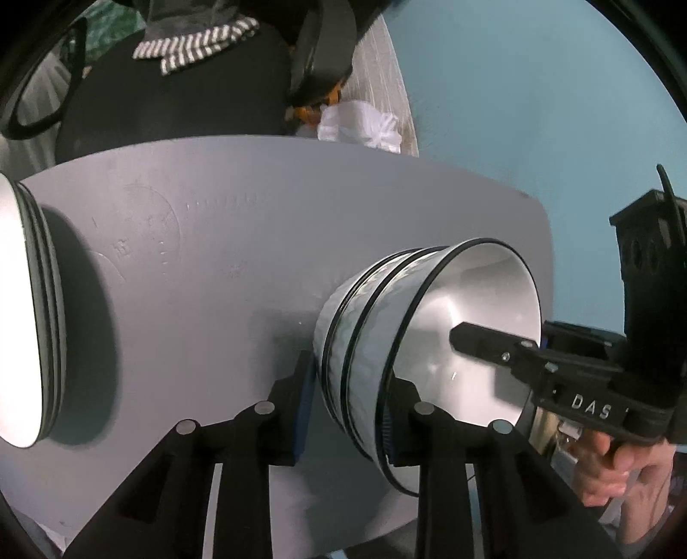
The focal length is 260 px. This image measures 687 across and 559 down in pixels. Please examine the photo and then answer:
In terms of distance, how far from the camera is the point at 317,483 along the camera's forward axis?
0.16m

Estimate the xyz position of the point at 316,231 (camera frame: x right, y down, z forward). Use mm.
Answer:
(-15, -36, 158)

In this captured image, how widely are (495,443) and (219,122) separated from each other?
454mm

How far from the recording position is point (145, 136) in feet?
0.87

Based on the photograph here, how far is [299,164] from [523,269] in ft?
0.46

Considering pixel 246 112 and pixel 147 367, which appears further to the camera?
pixel 246 112

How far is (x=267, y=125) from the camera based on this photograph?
0.34 meters

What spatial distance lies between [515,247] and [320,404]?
25.4 centimetres

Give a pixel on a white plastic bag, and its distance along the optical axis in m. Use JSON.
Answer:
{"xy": [360, 124], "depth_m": 0.502}

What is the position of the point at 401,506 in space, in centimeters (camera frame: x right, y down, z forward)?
(6.3, 22.4, 19.8)

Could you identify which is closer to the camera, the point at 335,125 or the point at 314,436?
the point at 314,436

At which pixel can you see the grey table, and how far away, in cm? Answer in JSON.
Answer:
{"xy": [193, 258], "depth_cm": 13.0}

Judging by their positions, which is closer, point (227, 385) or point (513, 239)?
point (227, 385)

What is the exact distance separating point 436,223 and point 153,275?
7.92 inches

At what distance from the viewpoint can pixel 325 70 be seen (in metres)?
0.22

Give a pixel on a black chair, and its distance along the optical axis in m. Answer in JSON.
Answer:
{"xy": [171, 107], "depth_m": 0.274}

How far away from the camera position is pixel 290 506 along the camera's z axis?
0.506ft

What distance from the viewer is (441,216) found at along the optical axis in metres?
0.20

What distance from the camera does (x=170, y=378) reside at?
0.12 metres

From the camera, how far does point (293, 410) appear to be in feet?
0.25
